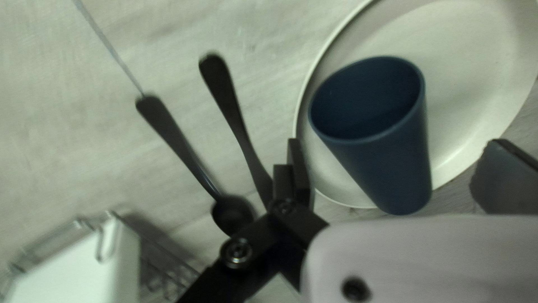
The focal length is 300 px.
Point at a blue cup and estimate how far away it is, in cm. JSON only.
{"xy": [367, 110], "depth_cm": 29.6}
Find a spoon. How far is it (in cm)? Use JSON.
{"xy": [232, 213], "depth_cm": 33.1}
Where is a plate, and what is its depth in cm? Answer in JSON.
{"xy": [468, 39], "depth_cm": 28.2}
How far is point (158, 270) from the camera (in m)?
0.364
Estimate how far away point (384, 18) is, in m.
0.252
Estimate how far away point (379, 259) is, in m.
0.074
